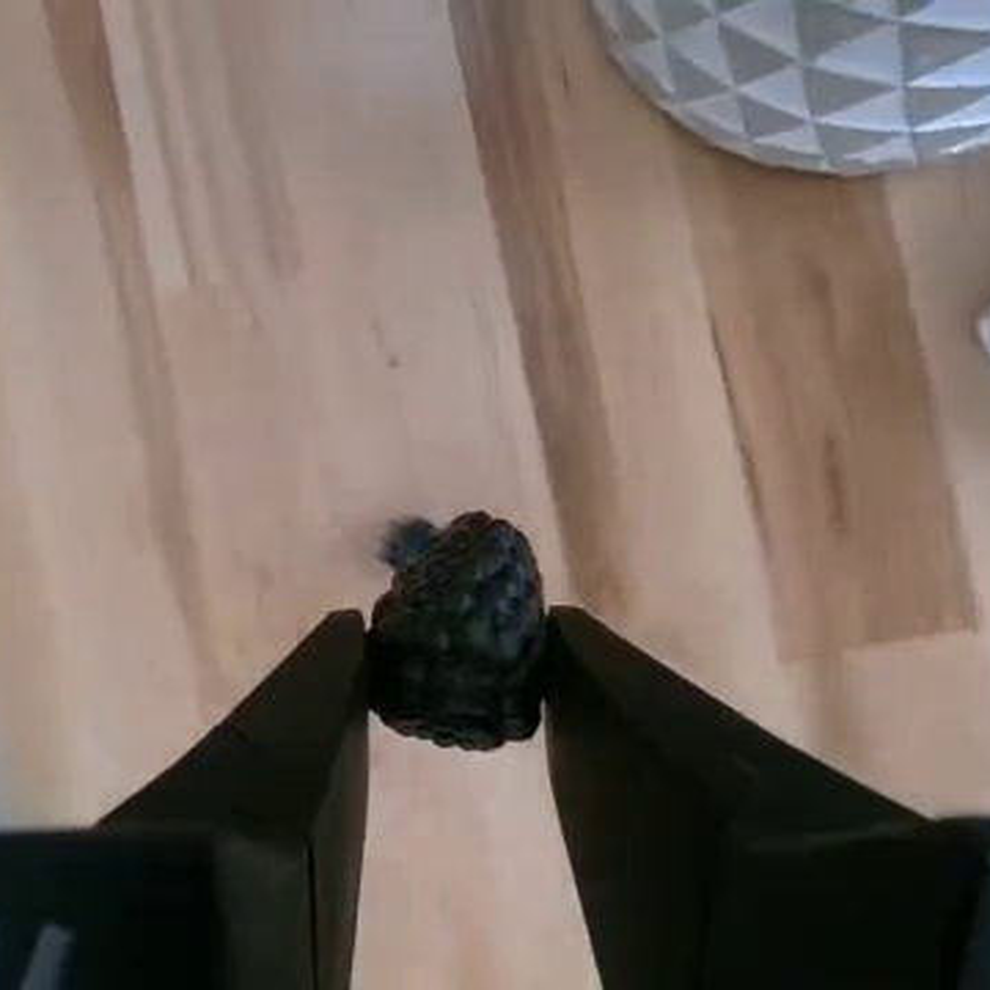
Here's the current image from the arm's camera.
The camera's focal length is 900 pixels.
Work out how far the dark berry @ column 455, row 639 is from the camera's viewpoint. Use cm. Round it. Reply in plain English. From the lens, the dark berry @ column 455, row 639 is about 10 centimeters away.
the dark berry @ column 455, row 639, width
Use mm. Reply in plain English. The breadth of the dark berry @ column 455, row 639 is about 20 millimeters.
